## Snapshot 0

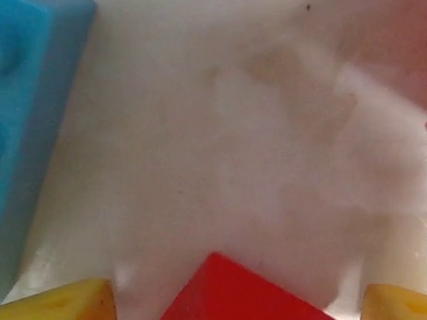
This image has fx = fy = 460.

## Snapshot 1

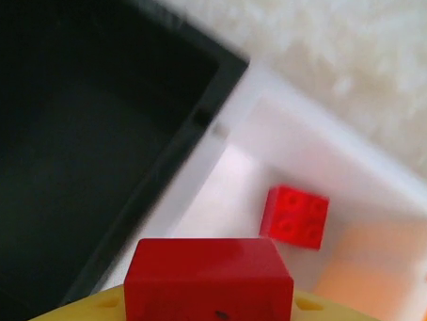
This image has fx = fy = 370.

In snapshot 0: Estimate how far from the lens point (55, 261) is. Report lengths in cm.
approx. 9.7 centimetres
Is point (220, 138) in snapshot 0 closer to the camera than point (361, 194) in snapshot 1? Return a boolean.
true
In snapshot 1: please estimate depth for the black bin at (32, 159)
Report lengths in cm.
approx. 20.9 centimetres
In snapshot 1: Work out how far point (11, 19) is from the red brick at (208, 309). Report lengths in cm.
approx. 20.1 centimetres
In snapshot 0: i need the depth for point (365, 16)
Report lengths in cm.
approx. 7.4 centimetres
